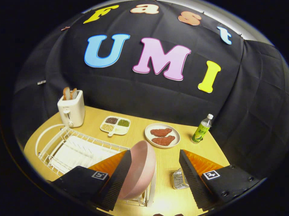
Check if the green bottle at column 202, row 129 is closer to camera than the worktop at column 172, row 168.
Nope
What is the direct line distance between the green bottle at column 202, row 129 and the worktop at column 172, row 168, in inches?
Measured in 3D, the distance from the green bottle at column 202, row 129 to the worktop at column 172, row 168 is 10.6 in.
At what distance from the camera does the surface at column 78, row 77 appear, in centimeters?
The camera sees the surface at column 78, row 77 at a depth of 55.3 cm.
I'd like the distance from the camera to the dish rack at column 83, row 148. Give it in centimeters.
The camera is separated from the dish rack at column 83, row 148 by 31.7 cm.
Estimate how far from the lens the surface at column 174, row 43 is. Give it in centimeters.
Measured from the camera, the surface at column 174, row 43 is 47.6 cm away.
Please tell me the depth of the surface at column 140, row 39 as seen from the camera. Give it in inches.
Along the camera's viewing axis, the surface at column 140, row 39 is 18.1 in out.
